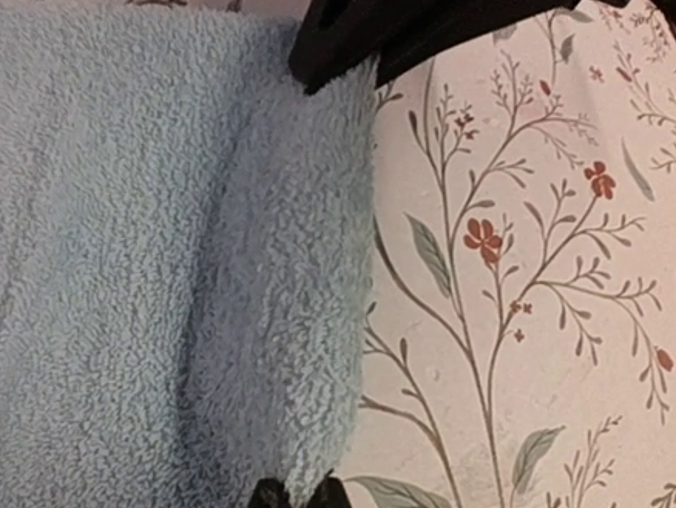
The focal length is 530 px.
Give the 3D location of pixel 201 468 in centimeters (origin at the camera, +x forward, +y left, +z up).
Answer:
(10.6, 2.9, -4.7)

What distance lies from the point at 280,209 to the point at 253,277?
0.017 metres

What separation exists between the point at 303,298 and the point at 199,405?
0.033 meters

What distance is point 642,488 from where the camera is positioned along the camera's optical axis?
0.503 ft

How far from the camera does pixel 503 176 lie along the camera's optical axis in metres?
0.186

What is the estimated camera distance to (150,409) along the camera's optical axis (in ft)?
0.368

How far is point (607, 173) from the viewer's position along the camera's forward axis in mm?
206

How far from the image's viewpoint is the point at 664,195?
21.4cm

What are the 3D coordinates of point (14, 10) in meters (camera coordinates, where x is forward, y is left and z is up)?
(0.142, 0.109, 0.083)

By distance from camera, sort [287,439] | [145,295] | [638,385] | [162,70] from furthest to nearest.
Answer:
[638,385] → [162,70] → [145,295] → [287,439]

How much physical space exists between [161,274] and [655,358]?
6.95 inches

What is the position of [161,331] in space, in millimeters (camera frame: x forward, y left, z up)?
(119, 42, -19)

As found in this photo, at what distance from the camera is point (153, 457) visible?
0.109m

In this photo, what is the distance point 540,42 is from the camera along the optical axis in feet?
0.755

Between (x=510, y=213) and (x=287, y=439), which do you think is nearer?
(x=287, y=439)

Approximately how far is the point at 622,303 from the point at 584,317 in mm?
23

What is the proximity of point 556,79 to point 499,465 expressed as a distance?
17.1 cm

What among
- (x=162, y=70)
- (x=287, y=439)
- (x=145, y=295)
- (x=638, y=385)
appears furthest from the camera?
(x=638, y=385)

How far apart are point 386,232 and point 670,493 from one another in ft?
0.475

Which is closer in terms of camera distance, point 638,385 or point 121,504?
point 121,504

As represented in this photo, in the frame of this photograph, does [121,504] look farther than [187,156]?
No

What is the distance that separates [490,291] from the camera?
0.165 metres

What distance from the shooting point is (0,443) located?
10.2 centimetres
